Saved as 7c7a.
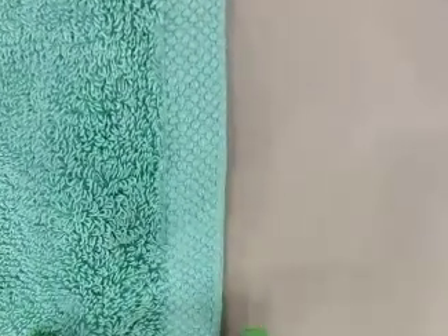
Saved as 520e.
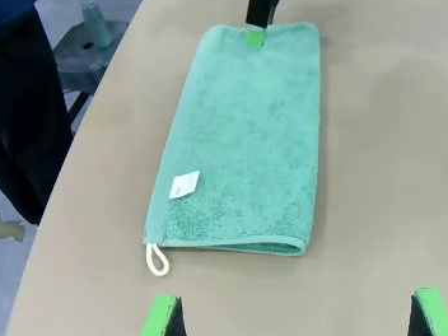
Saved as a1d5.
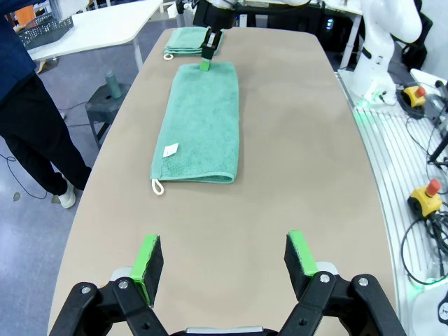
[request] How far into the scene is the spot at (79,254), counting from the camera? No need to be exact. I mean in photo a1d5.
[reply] Around 39 centimetres.
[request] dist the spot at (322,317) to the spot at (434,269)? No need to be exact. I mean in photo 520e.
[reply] It's about 12 centimetres.
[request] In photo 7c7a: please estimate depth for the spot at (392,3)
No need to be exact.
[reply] Around 13 centimetres.
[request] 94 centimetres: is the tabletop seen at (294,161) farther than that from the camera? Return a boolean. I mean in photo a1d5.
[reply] False
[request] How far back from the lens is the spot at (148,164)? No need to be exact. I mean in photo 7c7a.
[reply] 13 centimetres or so.
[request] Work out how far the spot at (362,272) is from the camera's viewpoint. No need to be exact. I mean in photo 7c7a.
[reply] Around 15 centimetres.
